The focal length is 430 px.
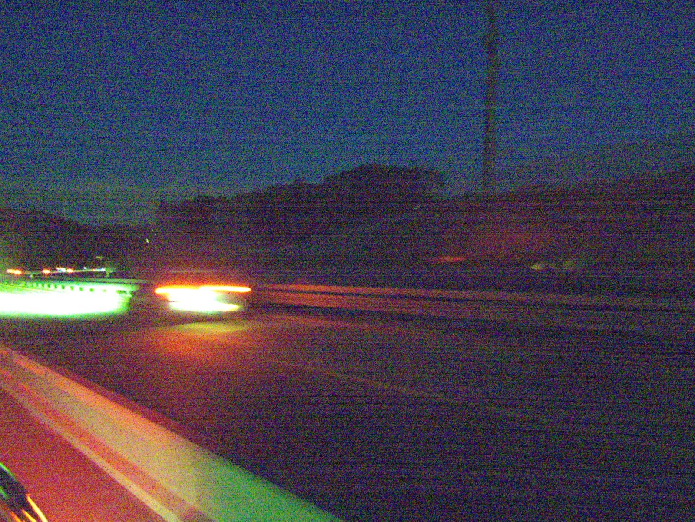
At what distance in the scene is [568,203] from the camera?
253 ft

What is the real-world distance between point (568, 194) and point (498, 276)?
25959mm

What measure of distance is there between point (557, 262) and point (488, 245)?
15.7 metres

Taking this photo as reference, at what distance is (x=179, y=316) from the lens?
10050 millimetres

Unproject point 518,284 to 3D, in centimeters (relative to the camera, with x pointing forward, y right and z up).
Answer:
(6229, 2453, -328)

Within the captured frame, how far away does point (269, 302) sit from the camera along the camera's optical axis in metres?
9.86

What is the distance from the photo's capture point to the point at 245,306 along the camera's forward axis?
9.42 m

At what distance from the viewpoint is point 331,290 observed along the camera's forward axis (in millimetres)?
11470

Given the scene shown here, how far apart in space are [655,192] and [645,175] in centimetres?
786

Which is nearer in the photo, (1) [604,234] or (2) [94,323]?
(2) [94,323]

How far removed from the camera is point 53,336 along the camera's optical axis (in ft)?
30.8

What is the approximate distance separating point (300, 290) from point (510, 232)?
72503mm

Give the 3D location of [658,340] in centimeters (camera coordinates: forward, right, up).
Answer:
(761, 542, -134)

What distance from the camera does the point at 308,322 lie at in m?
11.3

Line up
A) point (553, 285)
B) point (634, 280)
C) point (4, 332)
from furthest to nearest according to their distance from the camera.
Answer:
point (553, 285) → point (634, 280) → point (4, 332)

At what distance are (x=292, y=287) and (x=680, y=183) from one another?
78346mm

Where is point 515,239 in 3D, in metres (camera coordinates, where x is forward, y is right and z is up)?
(74.99, 29.01, 3.54)

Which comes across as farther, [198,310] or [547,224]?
[547,224]

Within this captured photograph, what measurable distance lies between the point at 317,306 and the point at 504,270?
6054cm

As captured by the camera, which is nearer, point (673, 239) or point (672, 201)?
point (673, 239)

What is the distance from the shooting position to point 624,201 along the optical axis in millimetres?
70739

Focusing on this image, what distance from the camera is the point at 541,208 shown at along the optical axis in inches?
3143

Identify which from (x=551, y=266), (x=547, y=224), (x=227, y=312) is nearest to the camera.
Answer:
(x=227, y=312)
